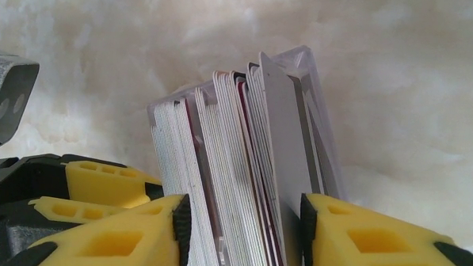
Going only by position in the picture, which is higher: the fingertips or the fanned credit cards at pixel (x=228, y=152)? the fanned credit cards at pixel (x=228, y=152)
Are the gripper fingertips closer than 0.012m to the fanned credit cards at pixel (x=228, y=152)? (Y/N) N
